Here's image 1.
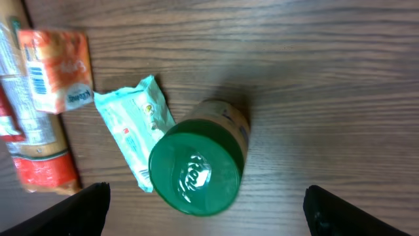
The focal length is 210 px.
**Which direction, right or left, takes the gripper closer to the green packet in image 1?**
left

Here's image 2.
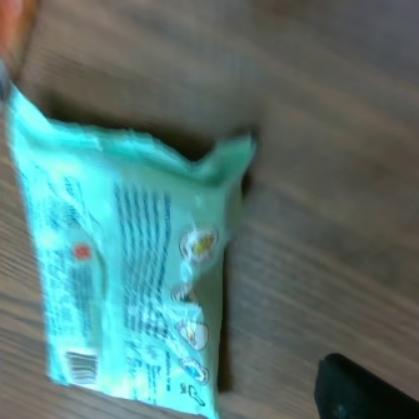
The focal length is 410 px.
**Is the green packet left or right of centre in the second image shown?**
left

